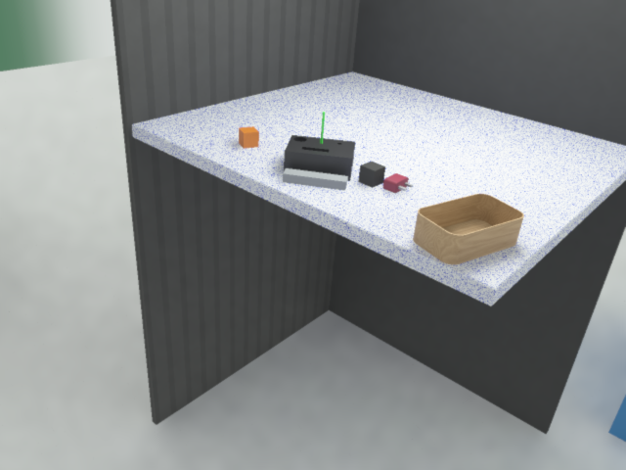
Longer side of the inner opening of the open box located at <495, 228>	15.1 centimeters
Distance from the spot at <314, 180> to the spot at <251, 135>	21.3 centimeters
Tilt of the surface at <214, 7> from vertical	0 degrees
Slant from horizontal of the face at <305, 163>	90 degrees
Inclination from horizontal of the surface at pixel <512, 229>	90 degrees
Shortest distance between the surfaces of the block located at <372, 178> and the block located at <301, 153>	1.4 centimeters
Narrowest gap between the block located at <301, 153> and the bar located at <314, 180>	1.3 centimeters
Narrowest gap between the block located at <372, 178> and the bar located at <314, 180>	2.7 centimeters
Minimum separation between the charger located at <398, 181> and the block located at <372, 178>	1.5 centimeters
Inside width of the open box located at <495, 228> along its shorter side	9.0 centimeters
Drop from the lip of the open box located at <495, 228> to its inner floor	4.7 centimeters
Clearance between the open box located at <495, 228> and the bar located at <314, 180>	18.3 centimeters
